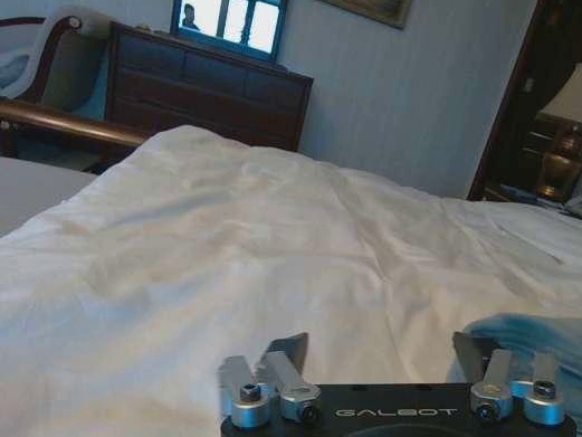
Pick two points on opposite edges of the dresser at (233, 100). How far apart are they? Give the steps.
Real size: about 113.7 cm
Opposite edges: (109, 72), (303, 117)
Apparent size = sqrt((303 - 109)^2 + (117 - 72)^2) = 199 px
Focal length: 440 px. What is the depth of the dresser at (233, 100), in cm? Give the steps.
Depth = focal length * real size / apparent size = 440 * 113.7 / 199 = 251.4 cm
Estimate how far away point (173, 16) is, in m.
2.850
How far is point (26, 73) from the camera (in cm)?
223.4
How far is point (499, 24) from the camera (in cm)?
336.4
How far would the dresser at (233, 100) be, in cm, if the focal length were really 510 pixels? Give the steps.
Depth = focal length * real size / apparent size = 510 * 113.7 / 199 = 291.4 cm
